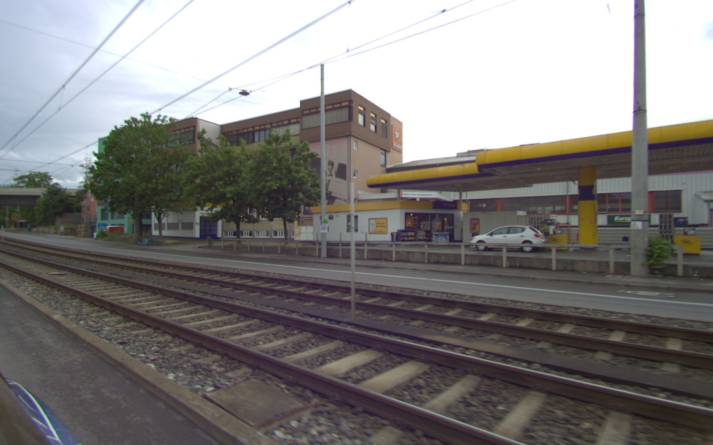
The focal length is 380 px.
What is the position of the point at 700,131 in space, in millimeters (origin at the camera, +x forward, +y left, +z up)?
(15104, -13240, 3428)

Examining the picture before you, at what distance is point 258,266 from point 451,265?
10564mm

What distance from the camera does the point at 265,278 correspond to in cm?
1361

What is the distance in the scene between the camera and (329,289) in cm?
1104

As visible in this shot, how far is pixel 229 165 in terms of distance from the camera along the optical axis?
101 ft

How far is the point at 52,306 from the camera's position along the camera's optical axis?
27.0ft

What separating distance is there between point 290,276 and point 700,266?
15046 millimetres

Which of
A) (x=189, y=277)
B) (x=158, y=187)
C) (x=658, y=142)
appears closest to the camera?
(x=189, y=277)

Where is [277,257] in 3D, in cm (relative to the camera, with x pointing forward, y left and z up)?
(2779, 573, -251)

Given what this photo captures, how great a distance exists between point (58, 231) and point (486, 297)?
3534 inches

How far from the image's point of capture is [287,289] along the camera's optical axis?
1123cm

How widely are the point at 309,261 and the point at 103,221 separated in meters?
63.1

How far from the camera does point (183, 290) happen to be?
10.8m

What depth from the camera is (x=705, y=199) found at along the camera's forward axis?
32.0 meters

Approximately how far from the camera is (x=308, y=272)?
1823cm

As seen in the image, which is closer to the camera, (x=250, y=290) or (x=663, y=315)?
(x=663, y=315)

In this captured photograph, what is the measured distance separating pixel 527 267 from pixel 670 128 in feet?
25.2

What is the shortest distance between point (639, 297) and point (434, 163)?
1591 inches

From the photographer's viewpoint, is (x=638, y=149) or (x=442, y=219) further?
(x=442, y=219)

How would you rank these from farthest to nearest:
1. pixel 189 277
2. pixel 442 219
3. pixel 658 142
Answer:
pixel 442 219 > pixel 658 142 > pixel 189 277

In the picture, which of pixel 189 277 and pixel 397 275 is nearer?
pixel 189 277

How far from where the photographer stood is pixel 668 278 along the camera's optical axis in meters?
13.9

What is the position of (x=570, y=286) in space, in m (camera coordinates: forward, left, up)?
(13.11, -7.22, -2.11)
